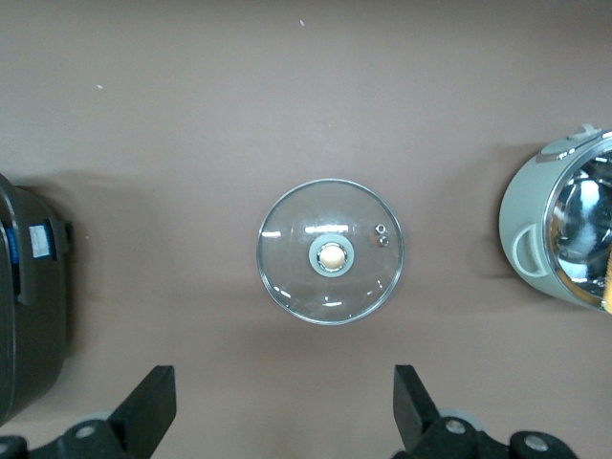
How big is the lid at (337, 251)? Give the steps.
Actual size ≈ 23.8 cm
Opposite edges: (257, 251), (404, 251)
Size in pixels = 404 − 257 = 147 px
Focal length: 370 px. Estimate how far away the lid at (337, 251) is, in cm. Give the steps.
Depth = focal length × actual size ÷ size in pixels = 370 × 23.8 ÷ 147 = 59.9 cm
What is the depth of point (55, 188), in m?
0.603
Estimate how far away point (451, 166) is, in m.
0.593
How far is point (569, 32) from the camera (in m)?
0.572
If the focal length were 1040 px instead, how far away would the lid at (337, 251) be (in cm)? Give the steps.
Depth = focal length × actual size ÷ size in pixels = 1040 × 23.8 ÷ 147 = 168.4 cm
